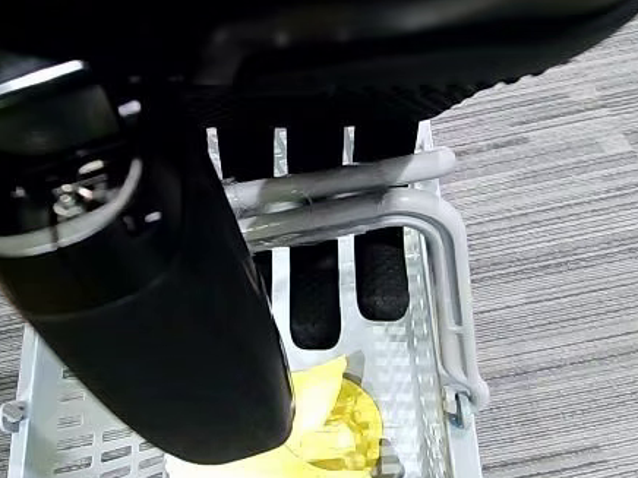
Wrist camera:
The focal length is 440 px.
Please report the distance between the lens and the point at (x=70, y=452). Measure in mm.
299
dist the point at (x=70, y=452) to the point at (x=571, y=336)? Measure in mm.
610
The point at (x=587, y=290): less than 1000 millimeters from camera?
yes
Could you estimate how far the point at (x=452, y=364) is from the camera? Measure in mm.
173
Would you say the point at (x=477, y=100) or the point at (x=84, y=370) is farther from the camera?
point at (x=477, y=100)
Estimate how far from the lens the point at (x=567, y=187) is. Measure in mm.
734
In this picture, how far from the camera is the point at (x=571, y=336)? Measure in mm.
621
